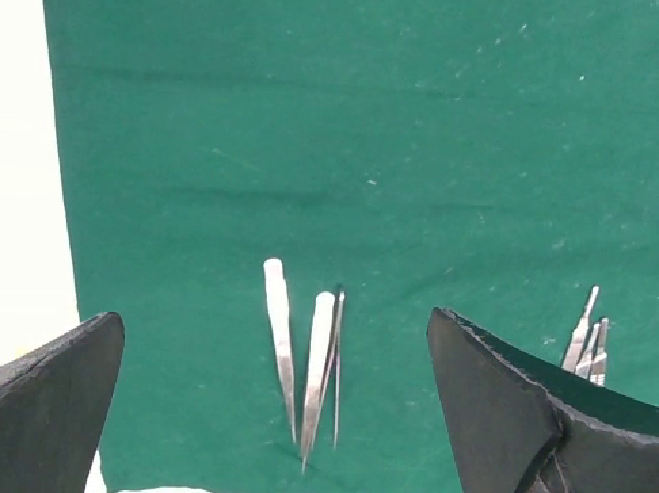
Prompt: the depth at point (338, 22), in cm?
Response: around 24.6 cm

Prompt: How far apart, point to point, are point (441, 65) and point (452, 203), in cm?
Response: around 7.5 cm

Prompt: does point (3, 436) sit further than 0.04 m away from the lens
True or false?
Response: true

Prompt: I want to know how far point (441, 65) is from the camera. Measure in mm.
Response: around 259 mm

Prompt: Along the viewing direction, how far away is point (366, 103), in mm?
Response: around 264 mm

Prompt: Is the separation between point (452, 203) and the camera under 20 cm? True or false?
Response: false

